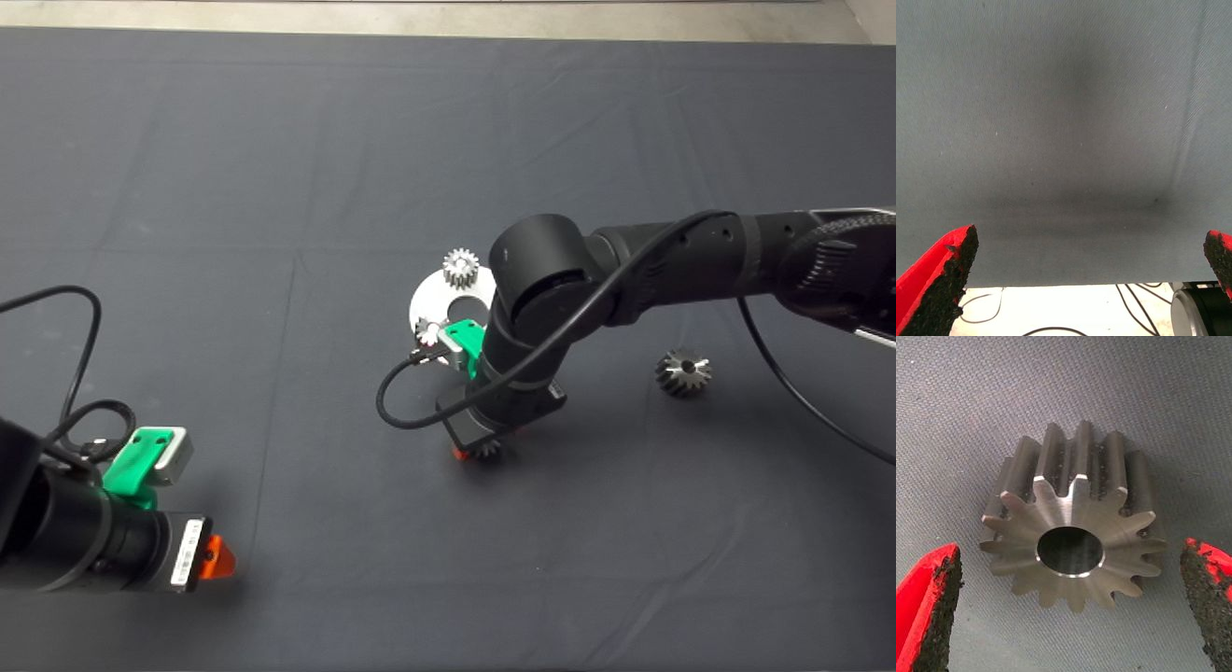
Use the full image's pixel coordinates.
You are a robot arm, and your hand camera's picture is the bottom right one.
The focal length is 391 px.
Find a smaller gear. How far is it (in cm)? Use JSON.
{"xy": [1071, 523], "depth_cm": 8.1}
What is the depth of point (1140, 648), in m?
0.139
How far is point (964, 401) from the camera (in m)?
0.097
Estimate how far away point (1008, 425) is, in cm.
9.9
